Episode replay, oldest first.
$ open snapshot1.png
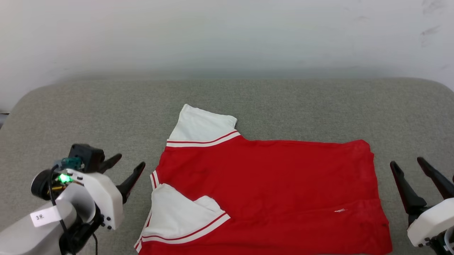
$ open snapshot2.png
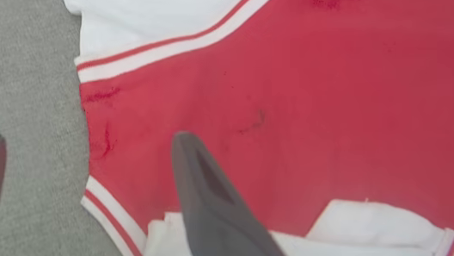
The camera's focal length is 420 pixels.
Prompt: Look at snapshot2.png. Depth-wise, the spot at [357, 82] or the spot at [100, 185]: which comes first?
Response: the spot at [100, 185]

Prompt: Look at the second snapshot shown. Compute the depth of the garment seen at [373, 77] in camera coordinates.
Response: about 29.7 cm

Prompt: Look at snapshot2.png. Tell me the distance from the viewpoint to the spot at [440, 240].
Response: about 23.4 cm

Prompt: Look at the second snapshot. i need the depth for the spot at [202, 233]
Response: about 8.5 cm

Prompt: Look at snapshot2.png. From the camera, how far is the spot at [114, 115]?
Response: about 24.0 cm

